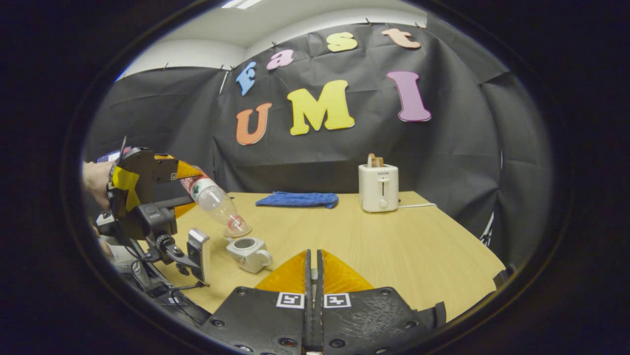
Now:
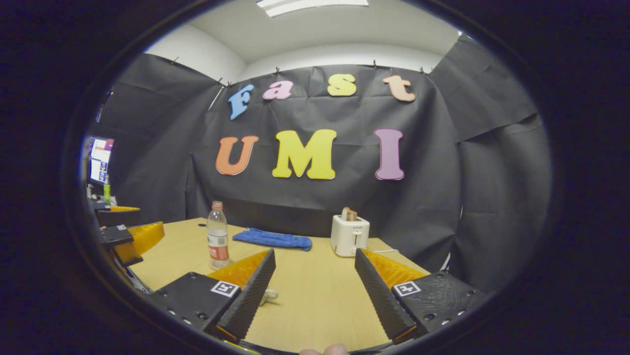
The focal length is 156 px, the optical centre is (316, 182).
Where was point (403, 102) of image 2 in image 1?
[409, 48]
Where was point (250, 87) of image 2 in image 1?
[253, 63]
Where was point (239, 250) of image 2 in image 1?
[259, 215]
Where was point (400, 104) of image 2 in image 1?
[407, 51]
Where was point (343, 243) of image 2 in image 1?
[369, 194]
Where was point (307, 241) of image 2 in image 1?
[331, 197]
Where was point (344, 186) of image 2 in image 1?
[366, 132]
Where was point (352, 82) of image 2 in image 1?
[351, 37]
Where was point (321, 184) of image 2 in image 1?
[342, 134]
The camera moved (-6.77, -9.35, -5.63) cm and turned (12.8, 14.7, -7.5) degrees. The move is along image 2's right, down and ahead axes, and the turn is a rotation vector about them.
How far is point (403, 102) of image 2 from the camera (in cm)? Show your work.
In image 1: (409, 48)
Lens distortion: too large to triangulate
Estimated depth ~ 73.7 cm
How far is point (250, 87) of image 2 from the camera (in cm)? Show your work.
In image 1: (253, 63)
Lens distortion: too large to triangulate
Estimated depth ~ 103.8 cm
